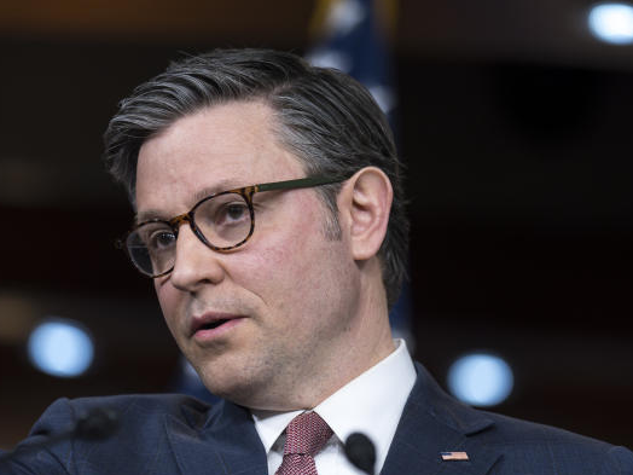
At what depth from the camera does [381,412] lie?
3.31 meters

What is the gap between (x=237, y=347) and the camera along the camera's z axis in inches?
125

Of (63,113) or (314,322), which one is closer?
(314,322)

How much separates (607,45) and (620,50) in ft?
0.28

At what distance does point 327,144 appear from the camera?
3.49m

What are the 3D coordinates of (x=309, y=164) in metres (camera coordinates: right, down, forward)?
(-0.01, -0.09, 3.43)

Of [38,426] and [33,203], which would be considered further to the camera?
[33,203]

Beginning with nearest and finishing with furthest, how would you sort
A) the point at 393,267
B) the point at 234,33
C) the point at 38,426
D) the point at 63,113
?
the point at 38,426
the point at 393,267
the point at 234,33
the point at 63,113

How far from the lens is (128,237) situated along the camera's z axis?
351 centimetres

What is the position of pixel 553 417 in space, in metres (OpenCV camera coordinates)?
(1.11, 0.84, 12.50)

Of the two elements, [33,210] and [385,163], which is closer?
[385,163]

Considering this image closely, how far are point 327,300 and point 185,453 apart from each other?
270mm

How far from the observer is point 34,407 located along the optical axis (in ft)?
44.1

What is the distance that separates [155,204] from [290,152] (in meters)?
0.22

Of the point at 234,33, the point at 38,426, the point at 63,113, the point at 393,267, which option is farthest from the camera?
the point at 63,113

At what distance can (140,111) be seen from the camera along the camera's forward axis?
343cm

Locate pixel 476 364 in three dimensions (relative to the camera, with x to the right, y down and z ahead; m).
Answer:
(0.75, 0.60, 12.62)

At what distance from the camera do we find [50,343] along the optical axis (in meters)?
13.4

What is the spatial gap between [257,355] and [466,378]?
9.53 metres

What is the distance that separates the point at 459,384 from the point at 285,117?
933cm

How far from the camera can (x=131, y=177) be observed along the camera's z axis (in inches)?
144

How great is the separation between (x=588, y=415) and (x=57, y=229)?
9.25 ft

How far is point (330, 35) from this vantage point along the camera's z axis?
265 inches
